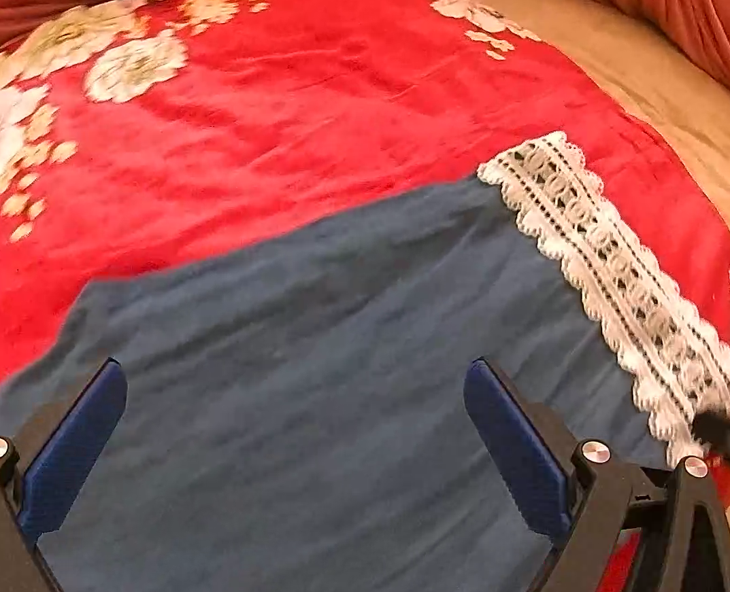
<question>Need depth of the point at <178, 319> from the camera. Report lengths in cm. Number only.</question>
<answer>17.9</answer>
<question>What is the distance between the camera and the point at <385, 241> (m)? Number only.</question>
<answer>0.209</answer>
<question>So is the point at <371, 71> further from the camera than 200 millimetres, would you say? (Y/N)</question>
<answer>Y</answer>
